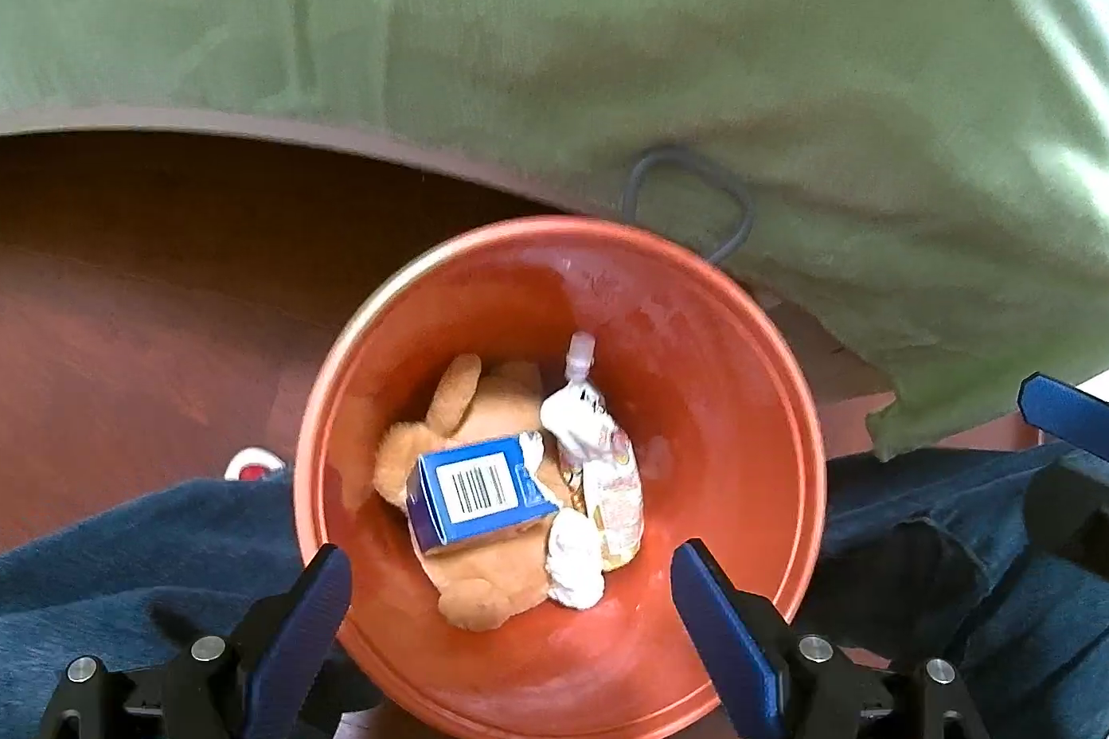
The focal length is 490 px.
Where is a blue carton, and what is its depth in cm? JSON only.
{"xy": [480, 490], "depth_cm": 25.2}
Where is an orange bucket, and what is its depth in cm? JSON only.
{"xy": [710, 353], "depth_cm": 25.0}
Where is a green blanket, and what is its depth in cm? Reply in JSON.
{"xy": [590, 51], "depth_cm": 14.1}
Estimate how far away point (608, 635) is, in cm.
28.6
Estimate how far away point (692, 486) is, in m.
0.315
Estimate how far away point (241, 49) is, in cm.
15.4
